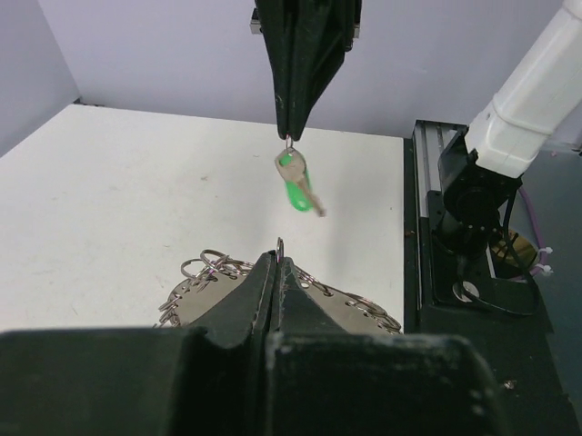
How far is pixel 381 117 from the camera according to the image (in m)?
0.693

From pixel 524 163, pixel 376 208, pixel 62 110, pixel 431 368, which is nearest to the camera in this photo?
pixel 431 368

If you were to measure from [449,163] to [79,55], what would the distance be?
753 millimetres

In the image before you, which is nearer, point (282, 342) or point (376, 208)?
point (282, 342)

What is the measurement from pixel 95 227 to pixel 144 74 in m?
0.385

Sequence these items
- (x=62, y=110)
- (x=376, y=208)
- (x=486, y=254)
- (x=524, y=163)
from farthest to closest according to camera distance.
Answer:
1. (x=62, y=110)
2. (x=376, y=208)
3. (x=486, y=254)
4. (x=524, y=163)

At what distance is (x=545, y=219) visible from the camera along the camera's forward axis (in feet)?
1.668

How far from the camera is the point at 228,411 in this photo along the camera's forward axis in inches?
2.21

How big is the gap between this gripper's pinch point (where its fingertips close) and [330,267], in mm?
313

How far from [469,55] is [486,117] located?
1.022 ft

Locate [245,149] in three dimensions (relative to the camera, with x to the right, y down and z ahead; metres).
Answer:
(-0.077, -0.129, 0.635)

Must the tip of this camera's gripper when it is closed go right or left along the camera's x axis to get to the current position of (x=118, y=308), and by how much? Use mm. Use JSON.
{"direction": "left", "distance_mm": 195}

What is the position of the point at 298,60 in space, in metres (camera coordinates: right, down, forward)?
(0.006, -0.097, 0.213)

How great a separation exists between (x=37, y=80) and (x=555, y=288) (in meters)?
0.931

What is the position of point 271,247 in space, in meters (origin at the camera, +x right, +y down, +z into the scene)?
(-0.024, 0.034, 0.477)

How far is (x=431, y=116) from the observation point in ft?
2.201

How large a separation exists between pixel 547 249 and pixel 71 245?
0.633 meters

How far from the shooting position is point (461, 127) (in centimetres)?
67.4

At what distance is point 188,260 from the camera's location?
464 mm

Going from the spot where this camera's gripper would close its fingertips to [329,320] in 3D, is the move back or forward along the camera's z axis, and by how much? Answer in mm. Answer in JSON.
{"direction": "back", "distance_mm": 67}

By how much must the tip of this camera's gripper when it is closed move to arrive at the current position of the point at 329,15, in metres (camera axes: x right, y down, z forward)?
(0.028, -0.135, 0.053)

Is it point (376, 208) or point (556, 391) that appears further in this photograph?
point (376, 208)

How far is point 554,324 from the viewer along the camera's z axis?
395 millimetres

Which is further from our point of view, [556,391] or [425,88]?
[425,88]

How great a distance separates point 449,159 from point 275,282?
0.351m

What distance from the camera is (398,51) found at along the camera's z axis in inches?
23.72

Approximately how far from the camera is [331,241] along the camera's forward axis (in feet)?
1.587
